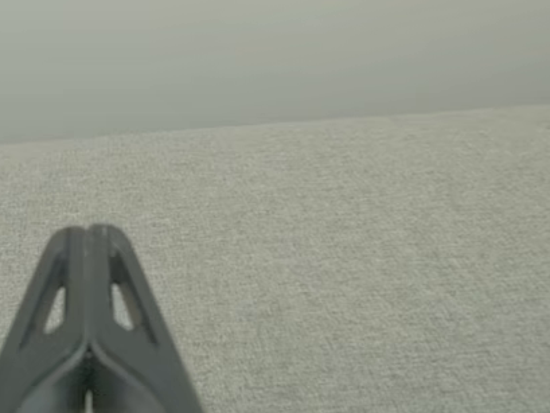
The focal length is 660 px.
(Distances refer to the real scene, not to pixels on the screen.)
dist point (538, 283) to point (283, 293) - 4.5 in
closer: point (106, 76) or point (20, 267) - point (20, 267)
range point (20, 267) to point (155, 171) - 4.9 in
